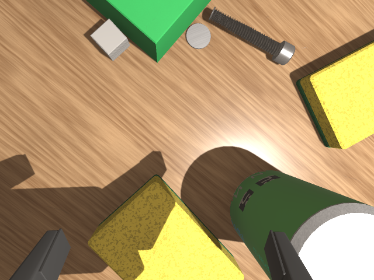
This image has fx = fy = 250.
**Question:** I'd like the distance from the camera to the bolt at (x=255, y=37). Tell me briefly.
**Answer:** The depth is 8.5 inches.

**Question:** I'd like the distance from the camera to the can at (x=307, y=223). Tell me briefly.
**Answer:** The depth is 5.1 inches.

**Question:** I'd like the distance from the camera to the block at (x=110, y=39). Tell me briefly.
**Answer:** The depth is 7.8 inches.

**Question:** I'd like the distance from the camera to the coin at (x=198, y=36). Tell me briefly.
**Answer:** The depth is 8.8 inches.

